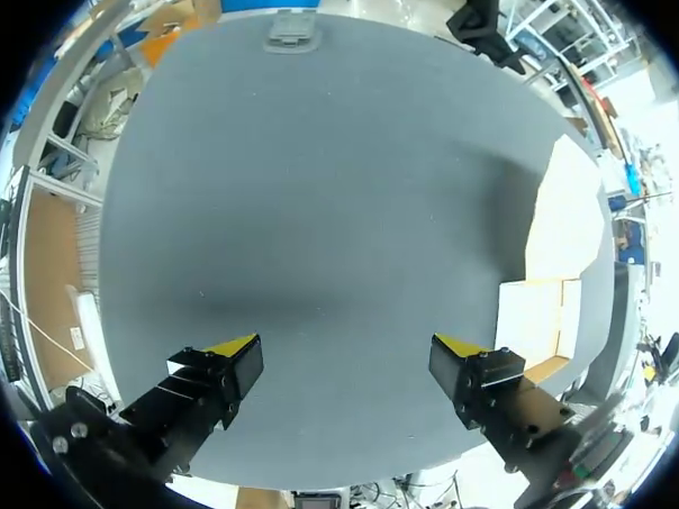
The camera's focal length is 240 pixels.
Give the depth of the spot at 171,307 relative to the camera.
A) 39.1 centimetres B) 18.7 centimetres
B
How far is the spot at 256,348 from me, looking through this camera?
A) 7.1 centimetres B) 10.4 centimetres
B
What depth would a depth sensor at the camera report for the spot at 222,236?
A) 10.3 centimetres B) 20.0 centimetres
B
Give me the range from the camera to the spot at 359,202.
A) 22.3 centimetres B) 38.1 centimetres C) 13.0 centimetres
A
Which has more distance from the camera: the spot at 524,154 or the spot at 277,184?
A) the spot at 524,154 B) the spot at 277,184
A
